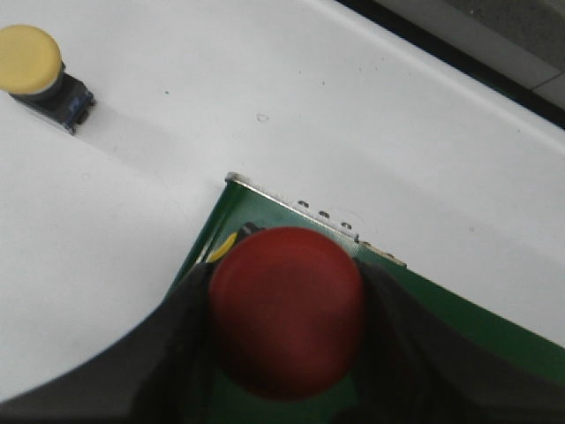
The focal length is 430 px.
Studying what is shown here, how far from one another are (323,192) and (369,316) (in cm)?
21.5

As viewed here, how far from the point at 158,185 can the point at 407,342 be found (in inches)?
9.60

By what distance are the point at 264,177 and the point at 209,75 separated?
0.085 meters

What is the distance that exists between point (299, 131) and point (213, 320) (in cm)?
23.6

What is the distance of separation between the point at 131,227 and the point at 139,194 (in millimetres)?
23

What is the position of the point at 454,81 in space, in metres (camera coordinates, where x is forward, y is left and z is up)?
(0.356, -0.140, 0.090)

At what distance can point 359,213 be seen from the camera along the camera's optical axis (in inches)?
12.64

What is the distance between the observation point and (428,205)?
1.089 ft

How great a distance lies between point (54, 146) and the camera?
291 mm

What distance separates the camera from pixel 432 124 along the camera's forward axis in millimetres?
345

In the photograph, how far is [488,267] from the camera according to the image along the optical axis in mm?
331

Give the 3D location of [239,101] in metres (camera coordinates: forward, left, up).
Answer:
(0.320, 0.032, 0.068)

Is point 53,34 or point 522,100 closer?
point 53,34

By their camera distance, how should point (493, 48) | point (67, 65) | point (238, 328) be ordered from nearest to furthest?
point (238, 328) → point (67, 65) → point (493, 48)

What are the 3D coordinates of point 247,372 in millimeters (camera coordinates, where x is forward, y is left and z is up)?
(99, 8, -41)

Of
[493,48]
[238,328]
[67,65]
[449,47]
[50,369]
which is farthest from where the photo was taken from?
[449,47]

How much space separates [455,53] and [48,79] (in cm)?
29.6

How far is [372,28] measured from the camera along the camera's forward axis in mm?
351

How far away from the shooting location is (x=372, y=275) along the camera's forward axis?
0.111 metres

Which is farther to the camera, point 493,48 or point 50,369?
point 493,48

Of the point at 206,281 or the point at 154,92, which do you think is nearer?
the point at 206,281

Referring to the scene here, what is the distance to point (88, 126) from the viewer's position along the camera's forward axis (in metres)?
0.297

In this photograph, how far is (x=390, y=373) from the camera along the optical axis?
89mm
